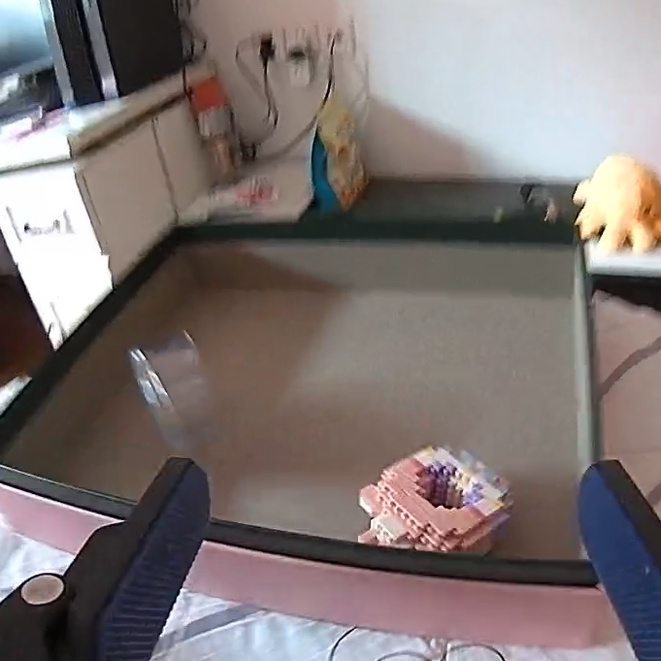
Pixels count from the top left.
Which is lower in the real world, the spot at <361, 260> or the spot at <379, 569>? spot at <361, 260>
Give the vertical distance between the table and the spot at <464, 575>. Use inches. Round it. 2
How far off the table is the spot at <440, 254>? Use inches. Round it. 1
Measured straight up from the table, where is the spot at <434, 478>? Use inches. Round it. 1
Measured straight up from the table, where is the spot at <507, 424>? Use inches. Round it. 0
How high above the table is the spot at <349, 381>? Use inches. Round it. 0
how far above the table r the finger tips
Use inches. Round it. 4
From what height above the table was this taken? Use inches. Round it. 9
